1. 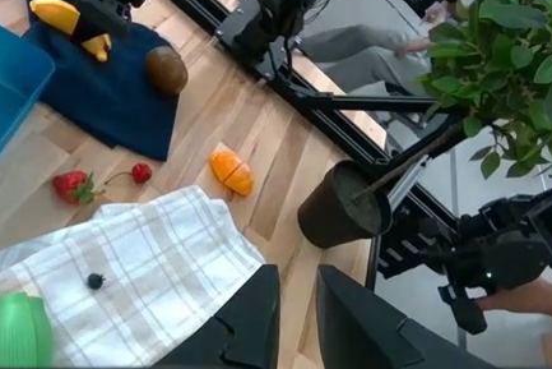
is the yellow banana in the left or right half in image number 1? left
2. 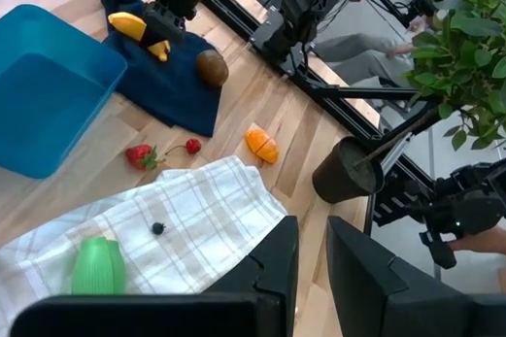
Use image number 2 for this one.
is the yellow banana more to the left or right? left
